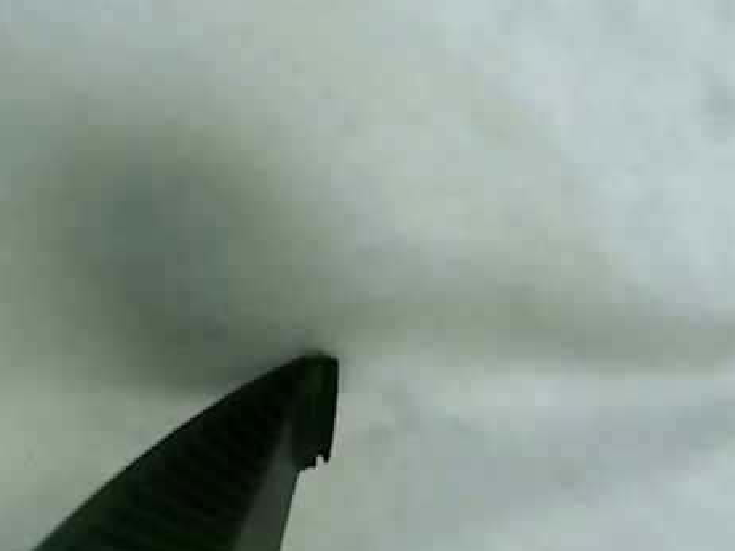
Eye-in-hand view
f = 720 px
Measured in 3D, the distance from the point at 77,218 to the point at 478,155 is 0.069 metres.
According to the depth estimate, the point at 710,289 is 0.136 metres from the camera.
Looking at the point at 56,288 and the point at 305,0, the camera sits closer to the point at 305,0.
